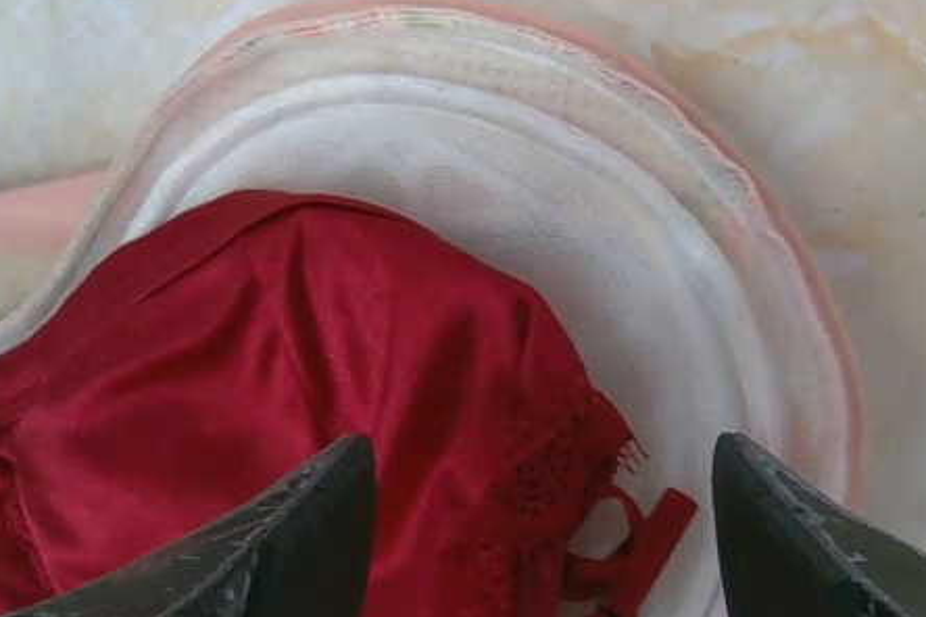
1. With pixel x increasing to the right, is the image centre's x minus the red bra at (288, 322)'s x-coordinate positive or negative?
positive
2. If you flipped this picture across its vertical axis, on which side of the peach-pink strap at (23, 221) would the red bra at (288, 322) be: right or left?
left
